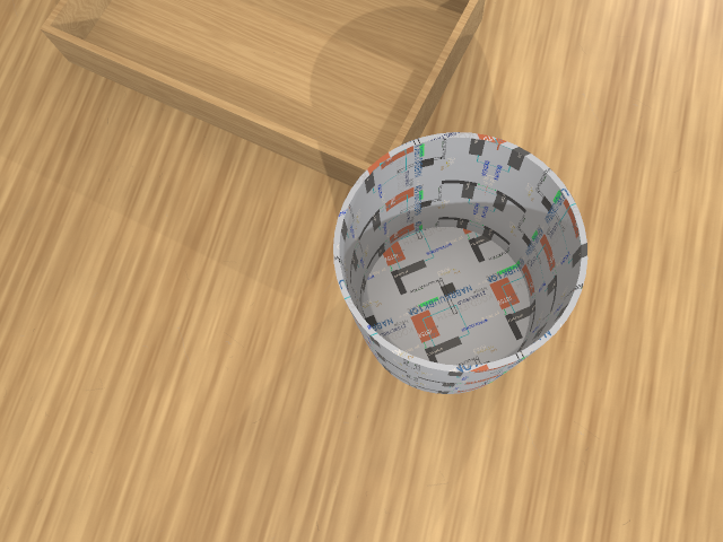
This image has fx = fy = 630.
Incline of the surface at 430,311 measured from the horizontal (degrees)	0
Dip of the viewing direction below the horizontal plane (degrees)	73
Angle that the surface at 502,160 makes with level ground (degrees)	90
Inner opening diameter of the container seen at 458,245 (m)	0.123
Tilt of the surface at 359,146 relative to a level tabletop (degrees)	0
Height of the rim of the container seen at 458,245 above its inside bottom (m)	0.136
